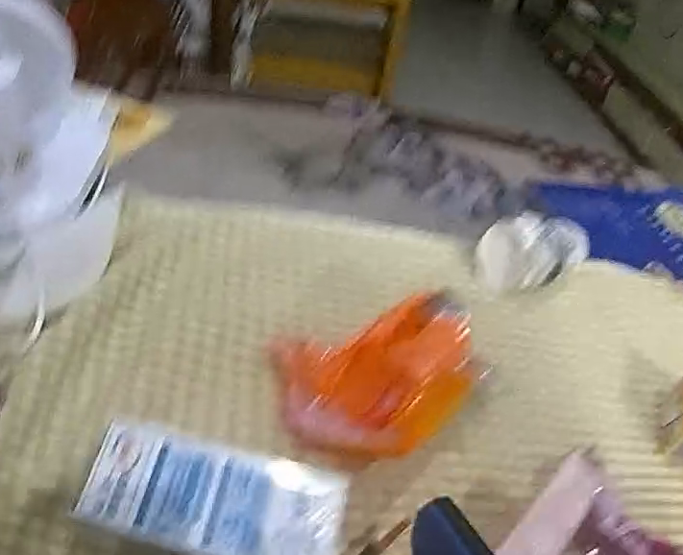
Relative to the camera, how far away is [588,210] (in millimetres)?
567

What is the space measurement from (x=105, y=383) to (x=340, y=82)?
1.933m

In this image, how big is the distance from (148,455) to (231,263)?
18.3cm

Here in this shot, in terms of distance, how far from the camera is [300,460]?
299mm

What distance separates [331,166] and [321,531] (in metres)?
0.358

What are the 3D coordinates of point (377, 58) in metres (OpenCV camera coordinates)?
(0.160, -0.776, 2.021)

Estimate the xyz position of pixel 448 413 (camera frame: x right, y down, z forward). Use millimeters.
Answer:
(59, 70, 310)

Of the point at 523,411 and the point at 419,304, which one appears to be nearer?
the point at 419,304

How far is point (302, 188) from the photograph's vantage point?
49.0 centimetres

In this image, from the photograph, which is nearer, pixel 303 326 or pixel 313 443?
pixel 313 443

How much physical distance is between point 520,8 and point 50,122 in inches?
199.18

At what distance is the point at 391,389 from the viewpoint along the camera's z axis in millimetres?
297

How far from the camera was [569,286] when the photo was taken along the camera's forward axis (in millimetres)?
473

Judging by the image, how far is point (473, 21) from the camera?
4016mm

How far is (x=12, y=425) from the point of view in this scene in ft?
0.837

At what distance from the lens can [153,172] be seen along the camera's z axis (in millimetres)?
462

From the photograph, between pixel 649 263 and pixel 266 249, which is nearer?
pixel 266 249
